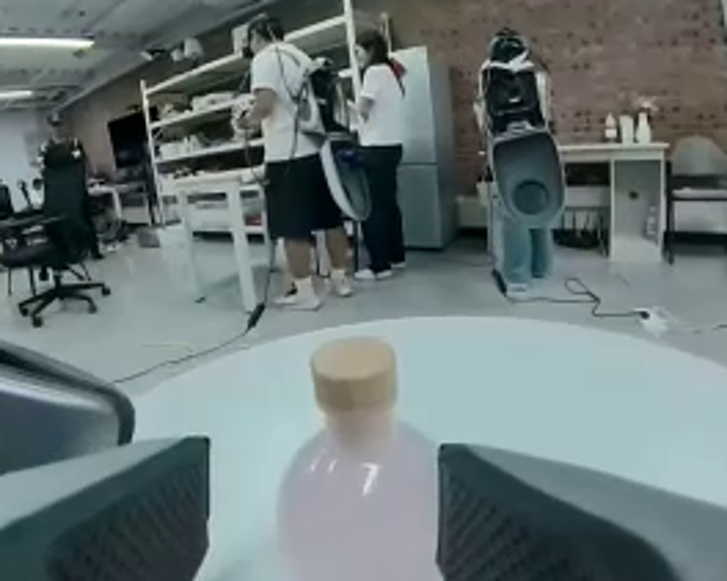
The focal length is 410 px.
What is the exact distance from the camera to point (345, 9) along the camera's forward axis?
273.2 centimetres

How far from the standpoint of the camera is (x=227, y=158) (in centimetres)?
426.1

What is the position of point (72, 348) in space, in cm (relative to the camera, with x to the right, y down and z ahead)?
(-157.9, 35.3, 199.5)

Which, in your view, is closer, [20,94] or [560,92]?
[560,92]

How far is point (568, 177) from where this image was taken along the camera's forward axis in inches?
118.64

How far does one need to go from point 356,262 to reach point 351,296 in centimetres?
39.3

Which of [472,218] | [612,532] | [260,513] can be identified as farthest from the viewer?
[472,218]

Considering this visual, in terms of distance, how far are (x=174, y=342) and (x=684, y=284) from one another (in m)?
2.785

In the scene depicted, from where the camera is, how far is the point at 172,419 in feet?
1.022

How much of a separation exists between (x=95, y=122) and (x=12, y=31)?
1.652 meters

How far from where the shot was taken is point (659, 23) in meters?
2.332

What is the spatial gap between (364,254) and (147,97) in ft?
11.414

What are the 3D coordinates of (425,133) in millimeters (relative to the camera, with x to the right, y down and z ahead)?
(461, -1129, 2885)

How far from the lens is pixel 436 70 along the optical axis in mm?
2832

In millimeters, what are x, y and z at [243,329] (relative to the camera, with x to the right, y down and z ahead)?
(-626, 210, 2146)

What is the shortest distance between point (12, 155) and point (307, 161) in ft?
18.484

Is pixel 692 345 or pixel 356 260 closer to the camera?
pixel 692 345

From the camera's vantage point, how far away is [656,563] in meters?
0.054

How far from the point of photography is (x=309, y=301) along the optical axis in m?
2.293

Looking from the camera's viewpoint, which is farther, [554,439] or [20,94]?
[20,94]

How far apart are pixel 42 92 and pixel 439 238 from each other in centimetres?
573.0

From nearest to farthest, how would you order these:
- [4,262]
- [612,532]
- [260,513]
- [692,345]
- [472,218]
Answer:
[612,532] < [260,513] < [692,345] < [4,262] < [472,218]

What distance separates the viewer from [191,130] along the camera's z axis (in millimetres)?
4435
